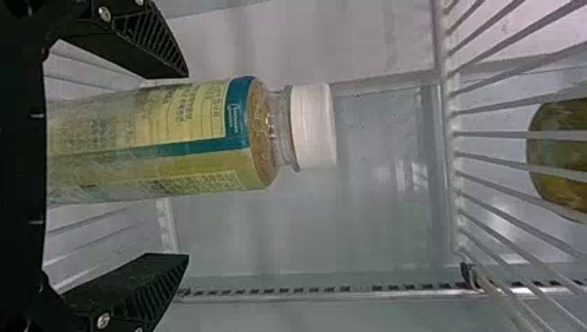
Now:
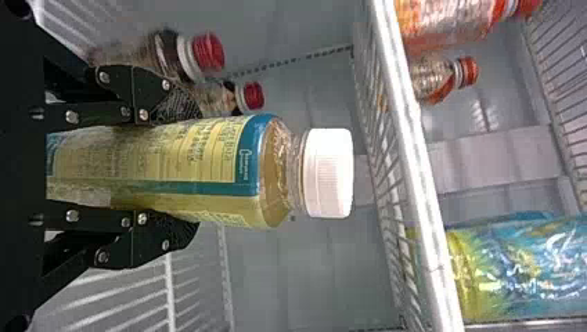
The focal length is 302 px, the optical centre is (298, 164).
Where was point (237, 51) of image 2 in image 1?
out of view
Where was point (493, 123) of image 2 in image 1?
out of view
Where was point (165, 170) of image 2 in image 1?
moved
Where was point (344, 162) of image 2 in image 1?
moved
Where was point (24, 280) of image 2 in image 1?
on the gripper
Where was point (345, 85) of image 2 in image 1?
out of view
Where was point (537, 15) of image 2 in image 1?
out of view
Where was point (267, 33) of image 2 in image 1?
out of view
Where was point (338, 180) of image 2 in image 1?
moved
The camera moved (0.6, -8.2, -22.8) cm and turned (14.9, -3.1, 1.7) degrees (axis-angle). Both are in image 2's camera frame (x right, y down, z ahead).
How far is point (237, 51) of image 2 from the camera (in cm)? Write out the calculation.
Match in image 1: out of view, so can't triangulate
Depth by eye ≈ 50.0 cm
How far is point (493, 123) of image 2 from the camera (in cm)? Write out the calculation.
Match in image 1: out of view, so can't triangulate
Depth by eye ≈ 49.6 cm
